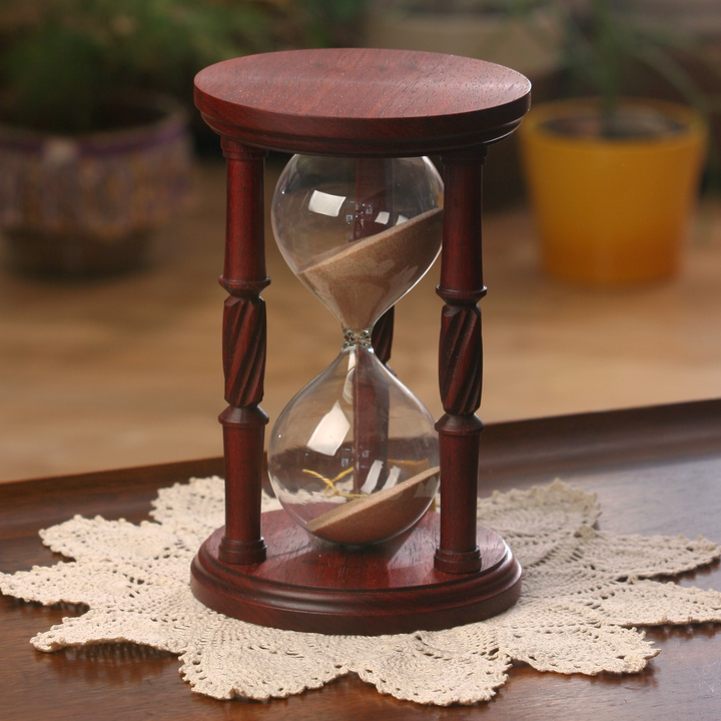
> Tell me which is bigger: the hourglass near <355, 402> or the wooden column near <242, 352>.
The hourglass
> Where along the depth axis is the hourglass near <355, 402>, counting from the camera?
60.5cm
